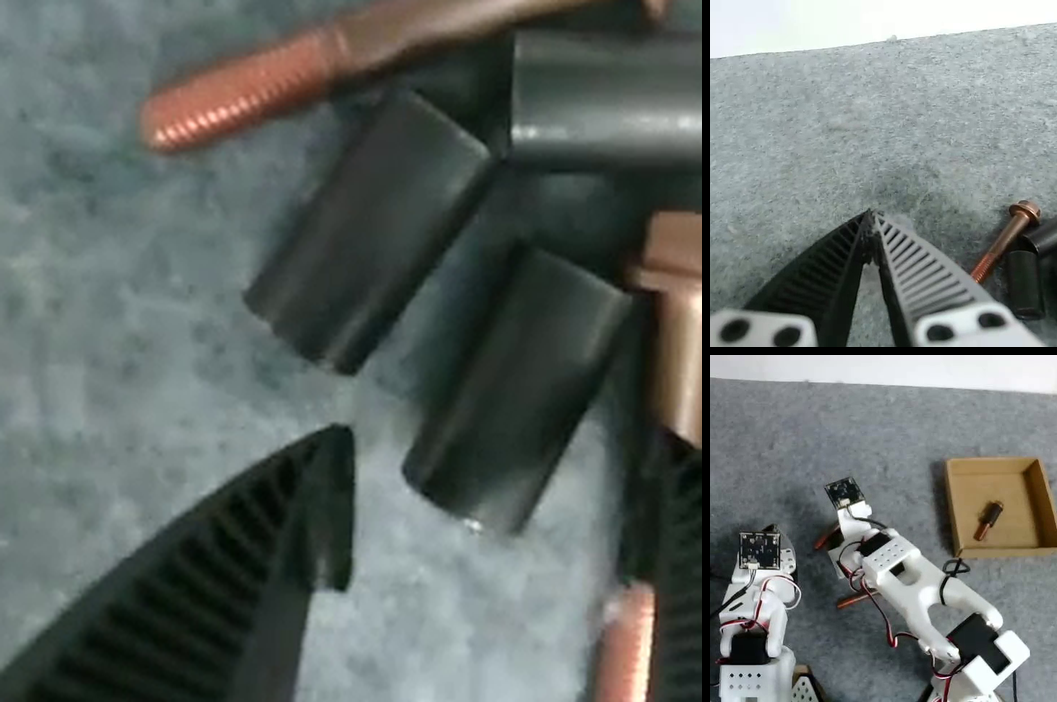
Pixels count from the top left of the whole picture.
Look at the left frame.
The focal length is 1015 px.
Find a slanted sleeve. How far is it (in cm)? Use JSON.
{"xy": [368, 226], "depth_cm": 12.1}
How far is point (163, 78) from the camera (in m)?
0.14
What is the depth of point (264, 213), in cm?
13.4
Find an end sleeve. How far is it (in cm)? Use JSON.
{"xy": [661, 102], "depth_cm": 11.6}
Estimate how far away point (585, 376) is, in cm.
12.0
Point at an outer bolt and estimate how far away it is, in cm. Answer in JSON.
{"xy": [429, 12], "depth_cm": 12.3}
